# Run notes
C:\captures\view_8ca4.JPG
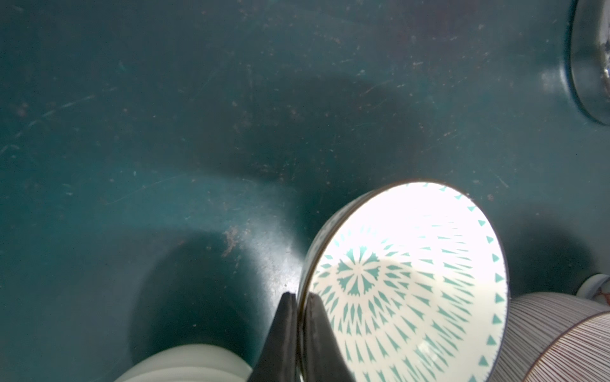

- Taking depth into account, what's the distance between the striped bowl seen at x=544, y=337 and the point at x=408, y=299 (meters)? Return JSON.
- {"result_m": 0.096}
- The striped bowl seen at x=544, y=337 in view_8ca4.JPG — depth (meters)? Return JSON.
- {"result_m": 0.139}
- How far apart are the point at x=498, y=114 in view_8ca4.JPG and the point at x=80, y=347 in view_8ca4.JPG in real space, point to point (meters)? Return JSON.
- {"result_m": 0.316}
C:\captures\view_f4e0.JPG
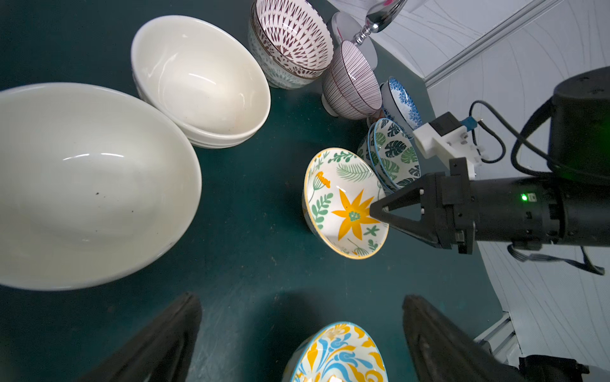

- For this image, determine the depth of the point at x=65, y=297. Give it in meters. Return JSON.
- {"result_m": 0.141}
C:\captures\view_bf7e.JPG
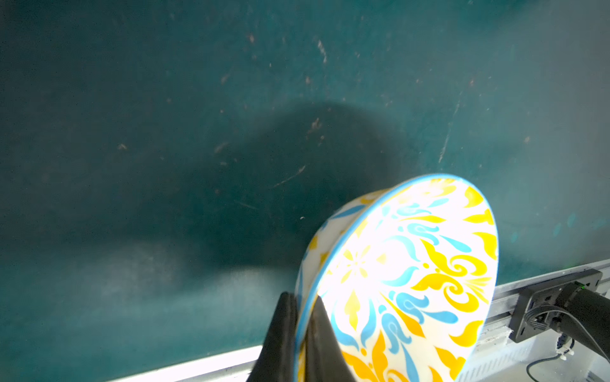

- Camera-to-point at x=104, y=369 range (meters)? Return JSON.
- {"result_m": 0.109}
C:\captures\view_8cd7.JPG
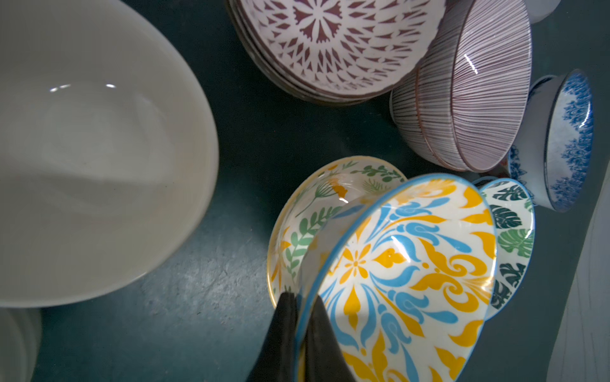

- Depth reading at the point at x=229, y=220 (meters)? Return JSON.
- {"result_m": 0.164}
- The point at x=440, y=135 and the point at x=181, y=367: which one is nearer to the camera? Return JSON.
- {"result": "point at x=440, y=135"}
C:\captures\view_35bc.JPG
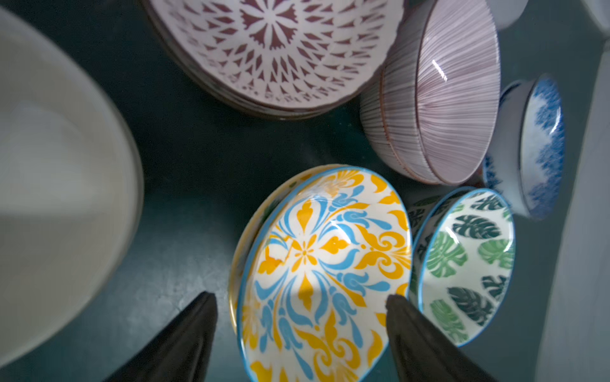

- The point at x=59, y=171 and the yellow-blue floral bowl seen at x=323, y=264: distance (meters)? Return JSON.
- {"result_m": 0.165}
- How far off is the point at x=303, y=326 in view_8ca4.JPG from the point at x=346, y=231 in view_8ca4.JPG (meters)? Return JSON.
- {"result_m": 0.055}
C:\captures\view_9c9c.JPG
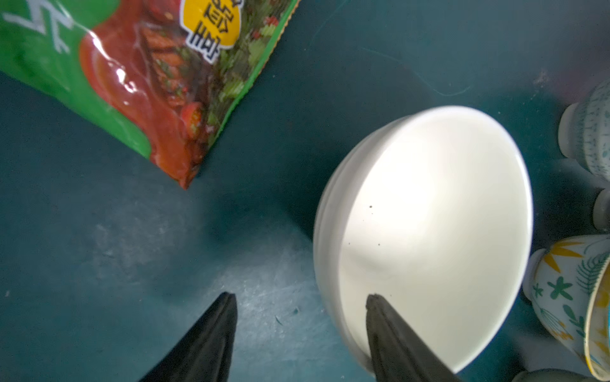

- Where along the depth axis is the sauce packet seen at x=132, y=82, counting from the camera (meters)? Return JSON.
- {"result_m": 0.075}
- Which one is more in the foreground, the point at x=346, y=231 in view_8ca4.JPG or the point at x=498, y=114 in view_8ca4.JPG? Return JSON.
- {"result": "point at x=346, y=231 in view_8ca4.JPG"}
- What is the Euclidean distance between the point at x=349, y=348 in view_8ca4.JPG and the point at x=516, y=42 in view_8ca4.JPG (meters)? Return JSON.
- {"result_m": 0.213}
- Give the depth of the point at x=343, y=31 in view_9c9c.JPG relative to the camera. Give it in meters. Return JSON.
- {"result_m": 0.130}
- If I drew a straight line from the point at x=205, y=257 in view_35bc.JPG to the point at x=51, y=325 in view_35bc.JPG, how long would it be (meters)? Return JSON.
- {"result_m": 0.078}
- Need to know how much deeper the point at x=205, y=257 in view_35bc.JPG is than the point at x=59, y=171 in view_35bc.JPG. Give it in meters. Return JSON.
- {"result_m": 0.039}
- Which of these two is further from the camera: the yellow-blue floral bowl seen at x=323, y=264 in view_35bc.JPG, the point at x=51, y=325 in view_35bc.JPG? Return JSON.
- {"result": "yellow-blue floral bowl seen at x=323, y=264 in view_35bc.JPG"}
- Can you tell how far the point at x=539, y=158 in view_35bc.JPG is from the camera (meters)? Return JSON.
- {"result_m": 0.206}
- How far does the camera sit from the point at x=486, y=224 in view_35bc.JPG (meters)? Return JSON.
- {"result_m": 0.199}
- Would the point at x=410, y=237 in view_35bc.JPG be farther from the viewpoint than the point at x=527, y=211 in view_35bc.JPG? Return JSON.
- {"result": false}
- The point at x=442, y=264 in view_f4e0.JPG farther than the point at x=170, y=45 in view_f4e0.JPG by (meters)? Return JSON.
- {"result_m": 0.238}
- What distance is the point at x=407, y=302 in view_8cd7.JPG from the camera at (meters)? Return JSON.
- {"result_m": 0.137}
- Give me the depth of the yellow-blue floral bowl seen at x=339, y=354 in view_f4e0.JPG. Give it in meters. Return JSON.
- {"result_m": 0.222}
